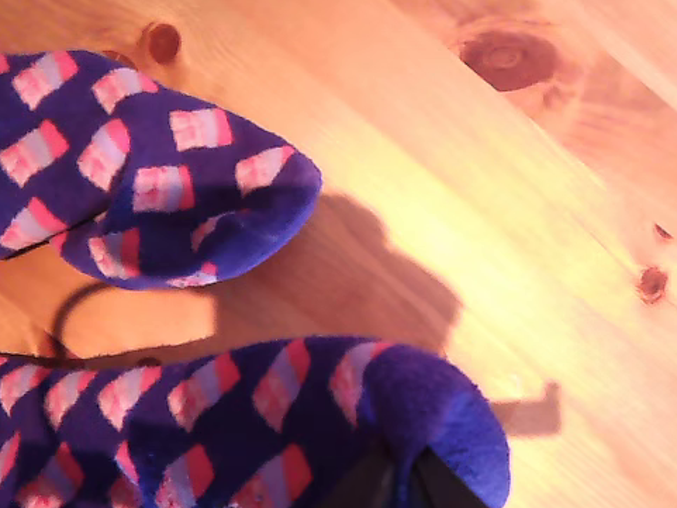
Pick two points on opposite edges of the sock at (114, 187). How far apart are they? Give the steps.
Physical size ≈ 7.2 cm
Edge pixels: (101, 278), (131, 69)
Size in pixels = sqrt((131 - 101)^2 + (278 - 69)^2) = 211 px
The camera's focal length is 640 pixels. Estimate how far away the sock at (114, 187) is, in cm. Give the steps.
Distance = focal length * physical size / size in pixels = 640 * 7.2 / 211 = 21.8 cm
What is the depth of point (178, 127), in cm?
21.8
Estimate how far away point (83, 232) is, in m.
0.215
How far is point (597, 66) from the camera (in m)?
0.277
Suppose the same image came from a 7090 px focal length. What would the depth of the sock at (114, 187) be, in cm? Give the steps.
Distance = focal length * physical size / size in pixels = 7090 * 7.2 / 211 = 241.9 cm
